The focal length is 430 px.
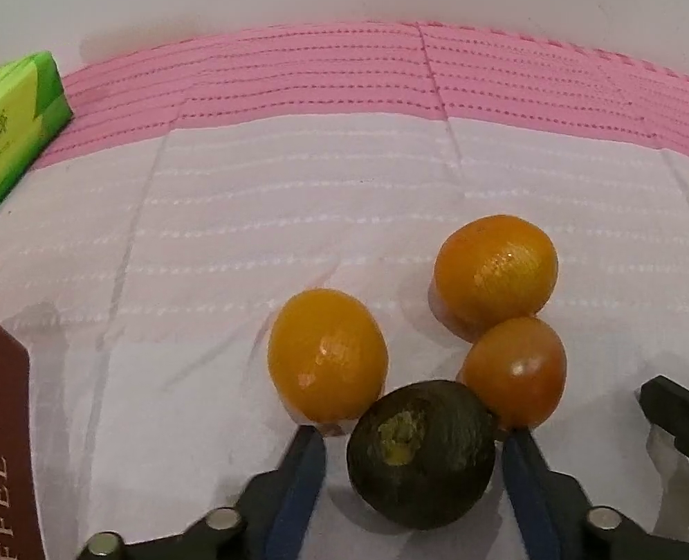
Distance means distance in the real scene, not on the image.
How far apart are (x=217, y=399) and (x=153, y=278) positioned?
2.39 inches

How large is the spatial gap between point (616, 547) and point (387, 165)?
0.173 m

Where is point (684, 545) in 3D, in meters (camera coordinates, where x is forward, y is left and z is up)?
(0.051, -0.065, -0.051)

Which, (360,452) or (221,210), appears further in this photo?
(221,210)

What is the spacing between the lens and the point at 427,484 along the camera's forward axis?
91mm

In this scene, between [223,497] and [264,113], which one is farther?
[264,113]

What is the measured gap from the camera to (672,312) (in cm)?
14.2

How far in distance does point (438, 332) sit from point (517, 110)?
0.160 metres

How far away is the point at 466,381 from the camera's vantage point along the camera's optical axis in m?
0.113

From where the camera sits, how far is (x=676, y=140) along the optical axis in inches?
8.56

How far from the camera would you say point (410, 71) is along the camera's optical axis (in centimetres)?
24.9

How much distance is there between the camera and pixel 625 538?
0.181 feet

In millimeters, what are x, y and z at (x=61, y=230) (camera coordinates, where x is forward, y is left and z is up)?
(184, 146, 29)

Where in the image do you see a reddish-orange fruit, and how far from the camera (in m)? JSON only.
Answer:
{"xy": [514, 369], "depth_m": 0.104}

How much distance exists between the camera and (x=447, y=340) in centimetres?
14.0

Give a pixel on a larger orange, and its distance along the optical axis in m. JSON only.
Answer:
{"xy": [495, 275], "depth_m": 0.119}

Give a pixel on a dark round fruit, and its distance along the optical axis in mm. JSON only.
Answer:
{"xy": [420, 453], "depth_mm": 94}

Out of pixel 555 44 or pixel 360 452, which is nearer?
pixel 360 452

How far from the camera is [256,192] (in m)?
0.185

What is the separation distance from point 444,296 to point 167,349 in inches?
3.85
